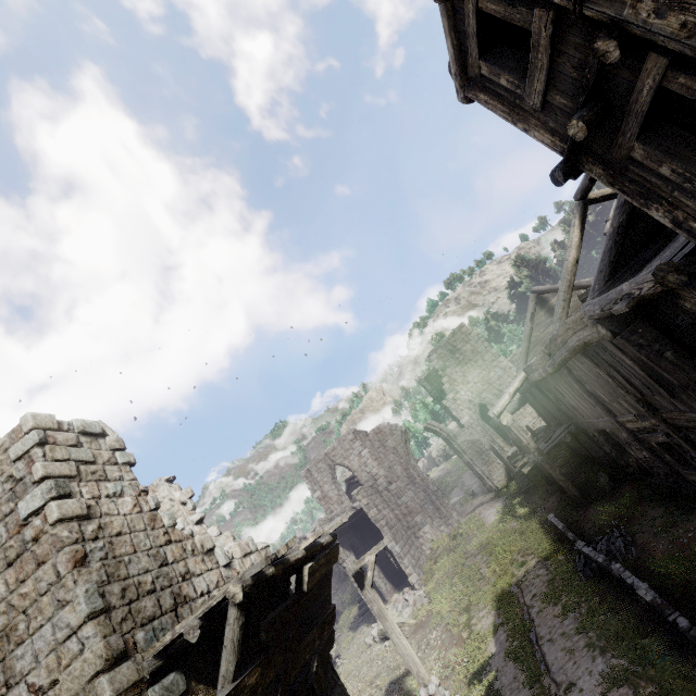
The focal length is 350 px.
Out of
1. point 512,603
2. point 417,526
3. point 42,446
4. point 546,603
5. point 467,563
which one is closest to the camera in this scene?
point 42,446

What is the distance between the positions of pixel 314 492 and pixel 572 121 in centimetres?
2917

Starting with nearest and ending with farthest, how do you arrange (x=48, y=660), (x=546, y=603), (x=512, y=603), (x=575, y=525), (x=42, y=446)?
(x=48, y=660), (x=42, y=446), (x=546, y=603), (x=512, y=603), (x=575, y=525)

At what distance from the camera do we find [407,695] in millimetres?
12516

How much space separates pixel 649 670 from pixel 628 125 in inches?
385

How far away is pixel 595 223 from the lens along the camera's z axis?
6688 cm

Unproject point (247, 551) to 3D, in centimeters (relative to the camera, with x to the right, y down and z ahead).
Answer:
(-278, 563, 960)

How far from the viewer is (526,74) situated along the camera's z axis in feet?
17.7

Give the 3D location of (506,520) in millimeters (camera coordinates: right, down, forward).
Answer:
(8667, 9442, 19062)

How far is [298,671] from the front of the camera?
7.13 metres

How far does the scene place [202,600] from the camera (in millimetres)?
7281

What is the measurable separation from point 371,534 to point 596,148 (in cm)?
2768

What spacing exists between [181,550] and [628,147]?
35.7 ft

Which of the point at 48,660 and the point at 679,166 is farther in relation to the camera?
the point at 48,660

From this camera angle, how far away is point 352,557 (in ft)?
76.2

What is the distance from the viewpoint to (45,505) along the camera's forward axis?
6.16 meters

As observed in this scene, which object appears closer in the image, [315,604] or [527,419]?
[315,604]

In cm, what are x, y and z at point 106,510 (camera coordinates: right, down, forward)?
(-479, 322, 689)

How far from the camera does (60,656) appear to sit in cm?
522

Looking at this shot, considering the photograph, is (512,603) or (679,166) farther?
(512,603)

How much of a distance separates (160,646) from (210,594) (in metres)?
2.13

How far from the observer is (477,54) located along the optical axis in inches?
224

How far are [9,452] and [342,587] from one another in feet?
166
